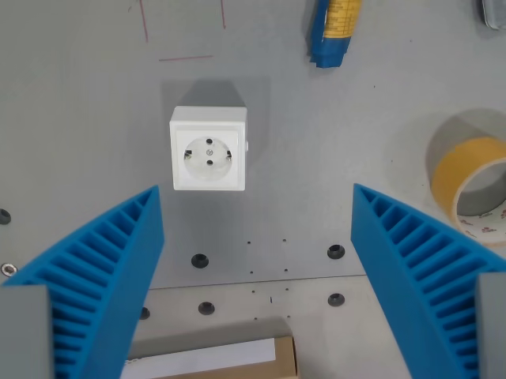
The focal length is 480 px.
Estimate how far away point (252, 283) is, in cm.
50.8
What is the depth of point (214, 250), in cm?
49.2
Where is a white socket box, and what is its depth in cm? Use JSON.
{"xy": [209, 148], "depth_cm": 40.6}
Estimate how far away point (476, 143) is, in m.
0.435
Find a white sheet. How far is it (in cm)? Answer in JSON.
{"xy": [213, 359], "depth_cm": 52.6}
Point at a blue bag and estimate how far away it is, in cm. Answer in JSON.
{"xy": [332, 30], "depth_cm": 36.7}
